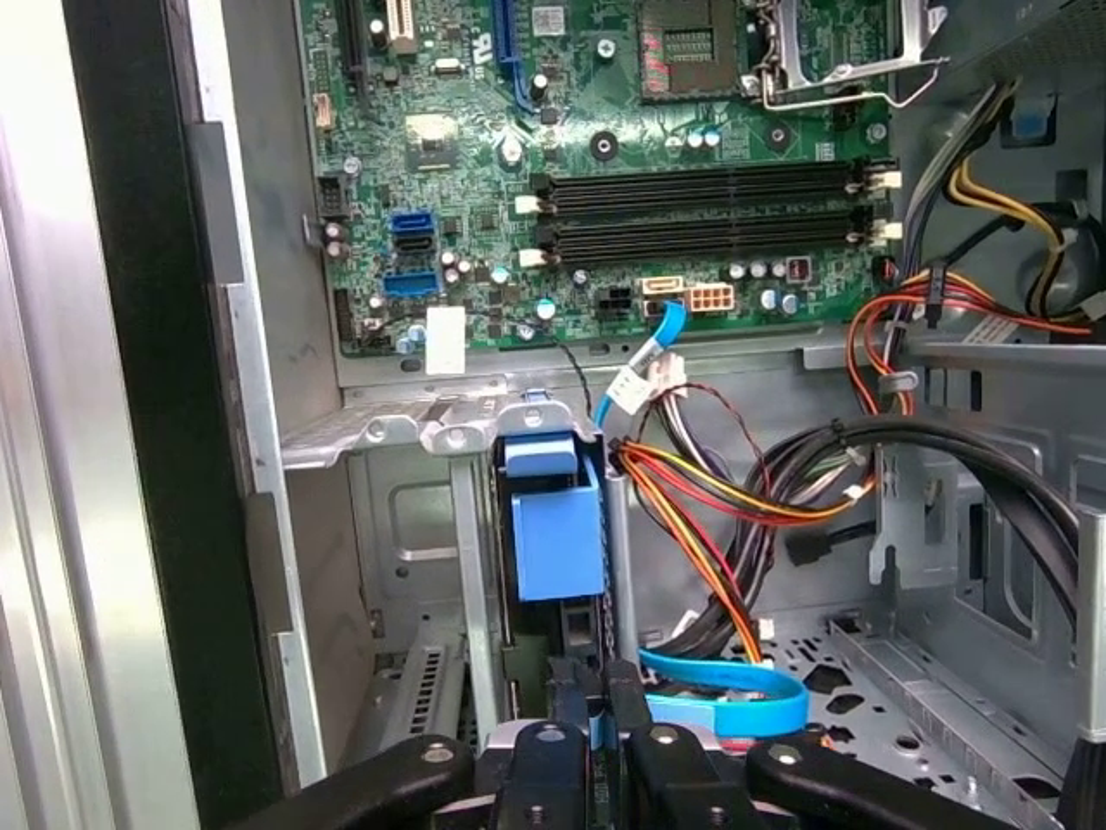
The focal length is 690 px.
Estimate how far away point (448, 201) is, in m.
0.286
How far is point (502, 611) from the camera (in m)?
0.173
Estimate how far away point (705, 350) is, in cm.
31.1
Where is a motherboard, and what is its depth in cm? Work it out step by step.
Pixel: (555, 168)
Endpoints: (316, 179), (887, 148)
Size in pixels = sqrt((887 - 316)^2 + (179 - 148)^2) = 572 px
Real size: about 24.2 cm
Depth = focal length * real size / size in pixels = 690 * 24.2 / 572 = 29.2 cm
